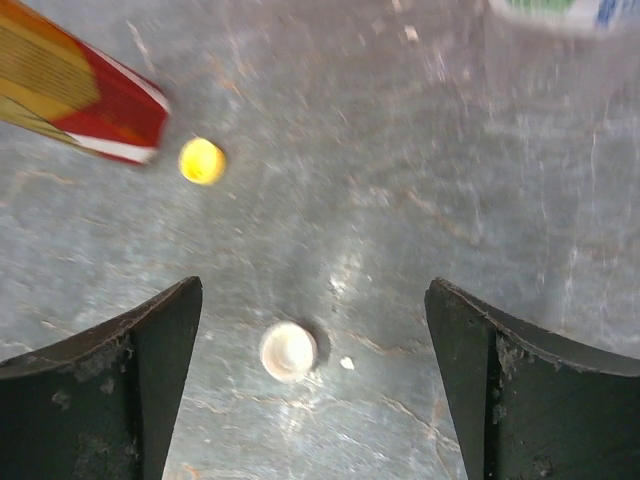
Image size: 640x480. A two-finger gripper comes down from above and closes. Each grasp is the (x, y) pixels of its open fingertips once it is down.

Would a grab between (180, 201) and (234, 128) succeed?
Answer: Yes

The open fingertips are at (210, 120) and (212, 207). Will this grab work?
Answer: Yes

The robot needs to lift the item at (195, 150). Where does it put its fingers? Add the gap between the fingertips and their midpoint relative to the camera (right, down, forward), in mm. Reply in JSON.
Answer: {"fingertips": [[190, 197], [222, 132]], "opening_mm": 52, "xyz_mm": [-81, -55, 283]}

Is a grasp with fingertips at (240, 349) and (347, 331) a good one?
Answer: Yes

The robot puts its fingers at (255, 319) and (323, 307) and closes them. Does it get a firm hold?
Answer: No

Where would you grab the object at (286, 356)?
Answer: [[255, 311], [332, 394]]

